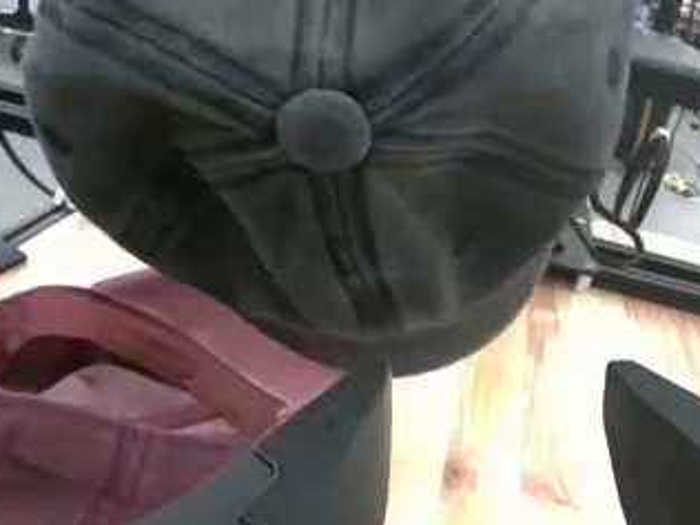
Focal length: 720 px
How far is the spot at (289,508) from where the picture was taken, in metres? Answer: The spot at (289,508) sits about 0.064 metres away.
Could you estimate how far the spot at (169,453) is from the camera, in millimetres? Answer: Roughly 274 millimetres from the viewpoint.
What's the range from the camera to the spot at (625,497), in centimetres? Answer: The spot at (625,497) sits about 9.2 centimetres away.
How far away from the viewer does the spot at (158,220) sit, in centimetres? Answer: Around 13.1 centimetres.
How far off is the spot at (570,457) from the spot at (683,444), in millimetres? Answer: About 372 millimetres apart.
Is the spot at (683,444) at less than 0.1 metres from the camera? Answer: yep
